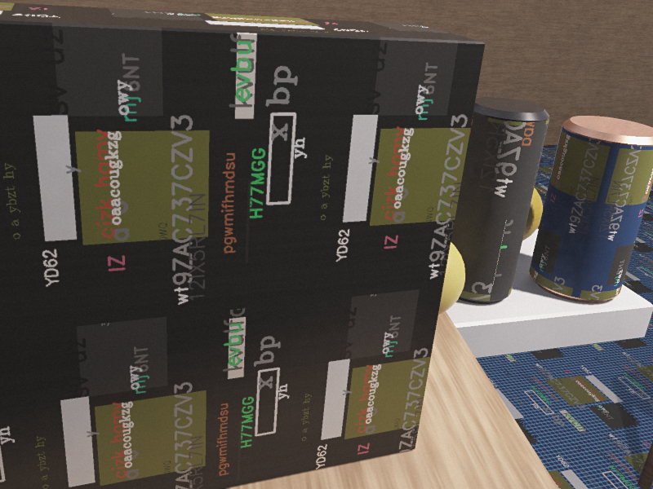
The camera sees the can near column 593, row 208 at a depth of 44.3 cm.
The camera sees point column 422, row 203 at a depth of 25.9 cm.
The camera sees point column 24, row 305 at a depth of 21.9 cm.
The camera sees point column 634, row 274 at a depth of 269.2 cm.
